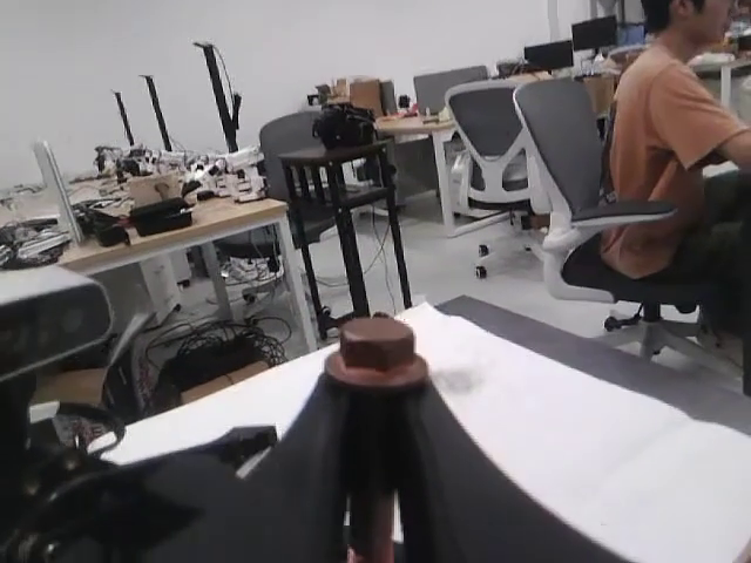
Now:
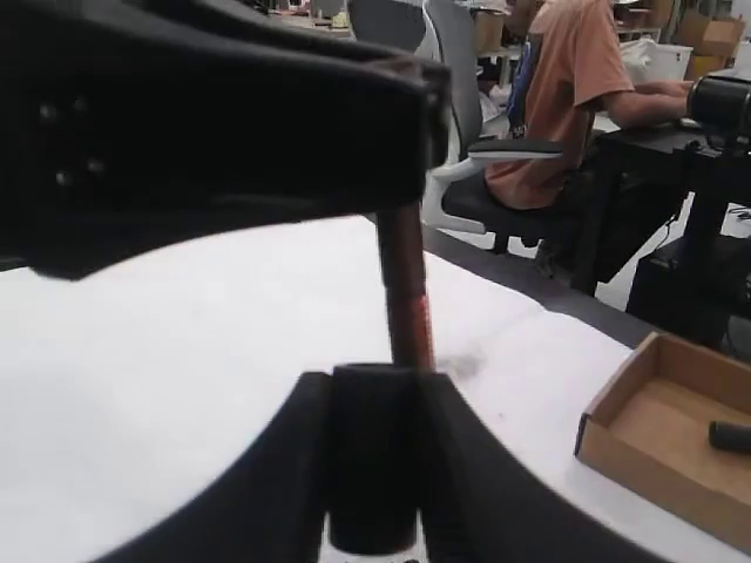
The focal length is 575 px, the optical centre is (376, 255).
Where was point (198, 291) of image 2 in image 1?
hidden
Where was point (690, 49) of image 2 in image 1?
out of view
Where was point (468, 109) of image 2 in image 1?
[585, 173]
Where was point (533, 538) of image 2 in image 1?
on the gripper
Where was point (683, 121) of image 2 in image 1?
out of view
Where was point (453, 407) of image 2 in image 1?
on the gripper
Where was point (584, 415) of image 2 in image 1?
out of view
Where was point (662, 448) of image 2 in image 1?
out of view
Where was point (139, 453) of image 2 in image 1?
out of view
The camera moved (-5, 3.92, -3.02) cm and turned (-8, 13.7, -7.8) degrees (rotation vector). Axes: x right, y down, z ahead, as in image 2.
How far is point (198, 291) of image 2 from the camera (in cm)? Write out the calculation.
Match in image 1: hidden, so can't triangulate
Depth ~ 63.0 cm
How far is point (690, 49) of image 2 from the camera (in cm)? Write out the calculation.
Match in image 1: out of view, so can't triangulate
Depth ~ 531.3 cm
